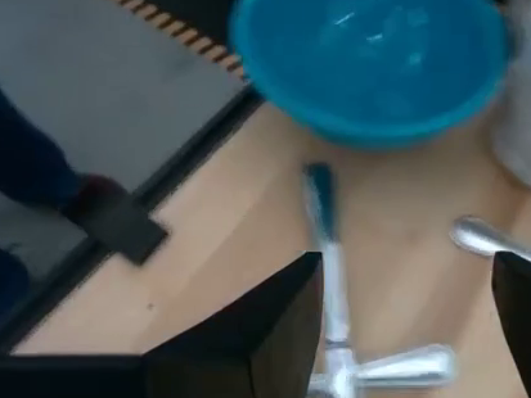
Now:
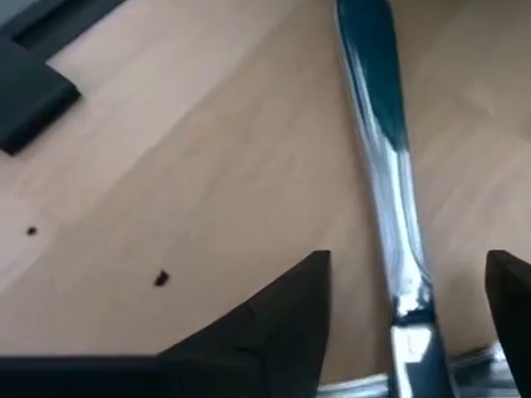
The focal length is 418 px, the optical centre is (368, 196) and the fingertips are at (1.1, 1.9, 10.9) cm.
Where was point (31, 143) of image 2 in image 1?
[147, 259]
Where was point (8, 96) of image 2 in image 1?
[136, 236]
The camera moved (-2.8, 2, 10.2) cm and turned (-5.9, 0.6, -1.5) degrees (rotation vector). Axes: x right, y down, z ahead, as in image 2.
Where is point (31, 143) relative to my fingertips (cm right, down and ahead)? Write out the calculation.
Same point in image 1: (147, 259)
Lens distortion: small
Without the rotation = (147, 259) rotated by (5.9, -0.6, 1.5) degrees = (142, 210)
Parallax in x = 142 - 31 = 111 px
Pixels from centre = 142 - 368 = -226 px
Depth = (focal length * move right - pixels from centre * move ahead) / parallax = (418 * (-2.8) - (-226) * 10.2) / 111 = (-1170.4 - (-2305.2)) / 111 = 1134.8 / 111 = 10.2 cm
Right of the camera = (x - centre x) * depth / focal length = (31 - 368) * 10.2 / 418 = -8.2 cm
Down from the camera = (y - centre y) * depth / focal length = (143 - 196) * 10.2 / 418 = -1.3 cm
From the fingertips = (right, down, depth) - fingertips = (-8.2, -1.3, 10.2) - (1.1, 1.9, 10.9) = (-9.3, -3.2, -0.7) cm
Between the fingers? no
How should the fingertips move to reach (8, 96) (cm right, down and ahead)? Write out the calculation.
Same point in image 1: (136, 236)
Lens distortion: small
Without the rotation = (136, 236) rotated by (5.9, -0.6, 1.5) degrees = (131, 187)
Parallax in x = 131 - 8 = 123 px
Pixels from centre = 131 - 368 = -237 px
Depth = (focal length * move right - pixels from centre * move ahead) / parallax = (418 * (-2.8) - (-237) * 10.2) / 123 = (-1170.4 - (-2417.4)) / 123 = 1247 / 123 = 10.1 cm
Right of the camera = (x - centre x) * depth / focal length = (8 - 368) * 10.1 / 418 = -8.7 cm
Down from the camera = (y - centre y) * depth / focal length = (96 - 196) * 10.1 / 418 = -2.4 cm
From the fingertips = (right, down, depth) - fingertips = (-8.7, -2.4, 10.1) - (1.1, 1.9, 10.9) = (-9.8, -4.3, -0.8) cm
Between the fingers? no
